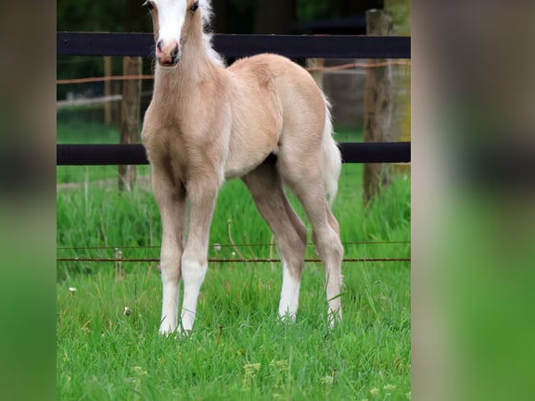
What depth does the camera see the metal wire at <237, 260> at (feet)?
=> 16.0 feet from the camera.
